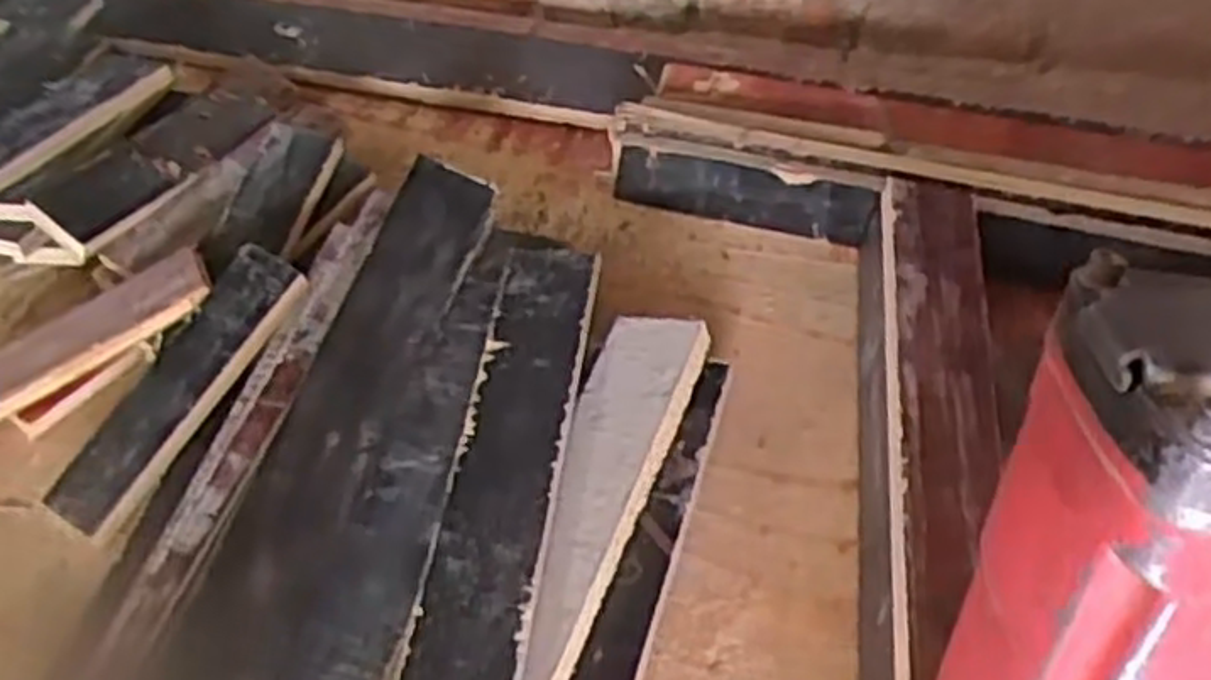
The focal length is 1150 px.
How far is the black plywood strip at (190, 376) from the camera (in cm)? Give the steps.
Endpoints: (282, 261), (72, 528)
True span: about 16.9 cm
Span in the image = sqrt((282 - 72)^2 + (528 - 261)^2) = 340 px
Distance from the camera = focal length * true span / span in the image = 1150 * 16.9 / 340 = 57.2 cm
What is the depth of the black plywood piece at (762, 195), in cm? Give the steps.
Endpoints: (618, 170), (872, 220)
True span: about 14.9 cm
Span in the image = sqrt((872 - 618)^2 + (220 - 170)^2) = 259 px
Distance from the camera = focal length * true span / span in the image = 1150 * 14.9 / 259 = 66.2 cm
